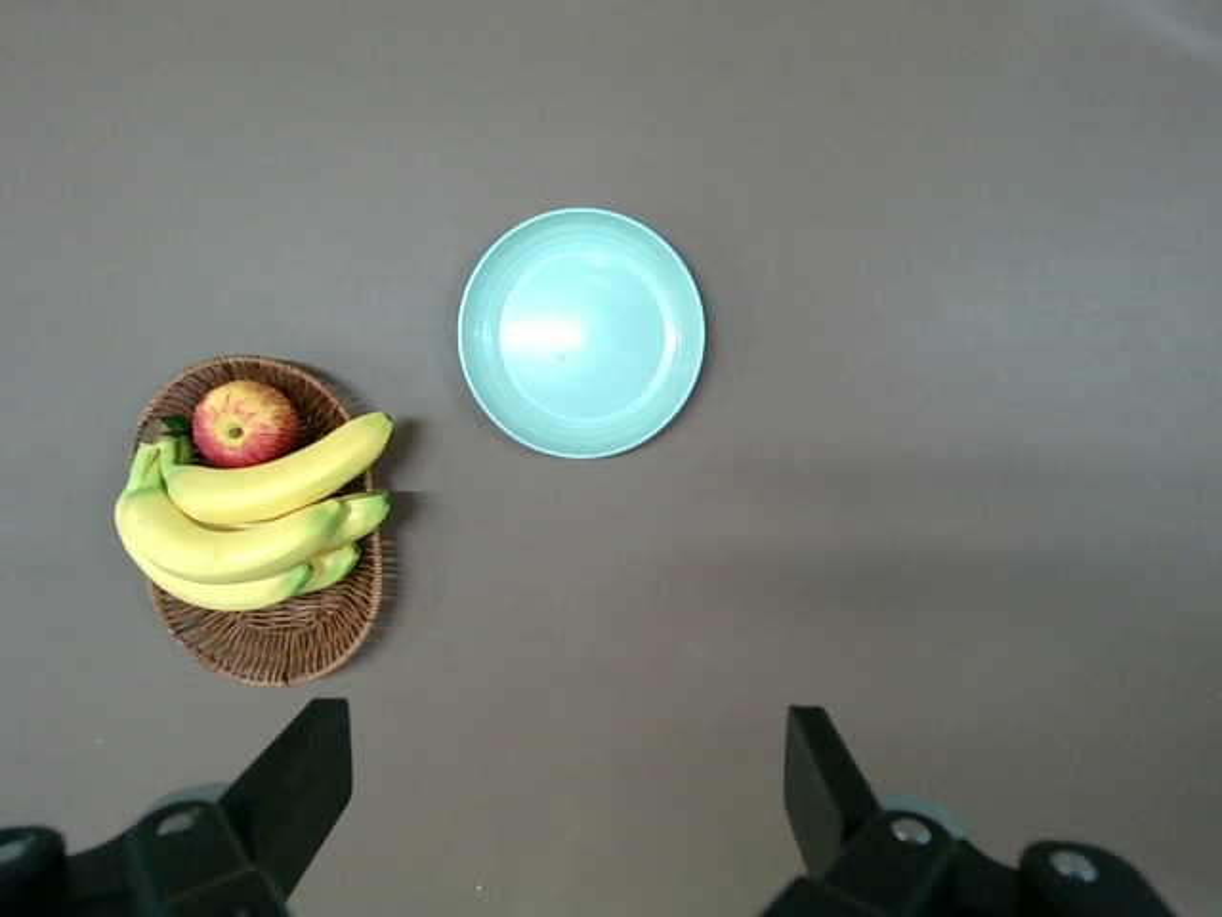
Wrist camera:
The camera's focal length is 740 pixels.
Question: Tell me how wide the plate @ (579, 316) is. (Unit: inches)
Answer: 7.7 in

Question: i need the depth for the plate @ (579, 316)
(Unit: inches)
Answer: 24.0 in

